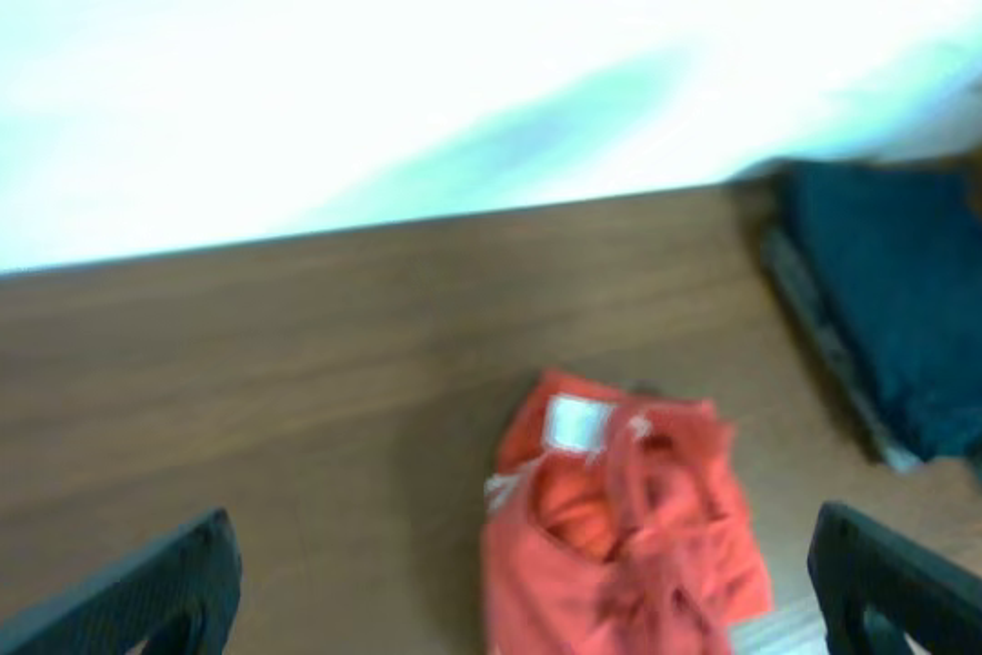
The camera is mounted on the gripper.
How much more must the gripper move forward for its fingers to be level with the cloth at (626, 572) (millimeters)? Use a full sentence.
Measured along the approach axis, the fingertips are short of the cloth at (626, 572) by 191 millimeters.
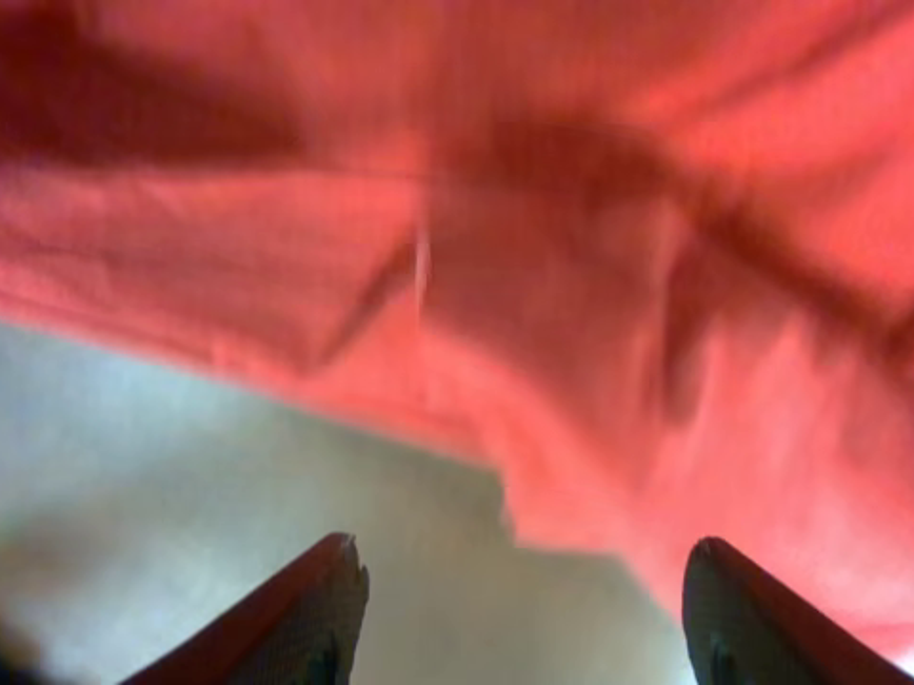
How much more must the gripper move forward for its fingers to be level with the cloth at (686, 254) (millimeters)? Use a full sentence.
Measured along the approach axis, the fingertips are short of the cloth at (686, 254) by 108 millimeters.
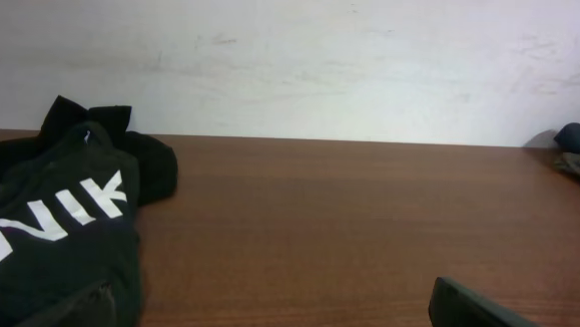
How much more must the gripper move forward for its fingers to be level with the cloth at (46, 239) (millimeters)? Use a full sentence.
Measured along the approach axis, the fingertips are short of the cloth at (46, 239) by 188 millimeters.
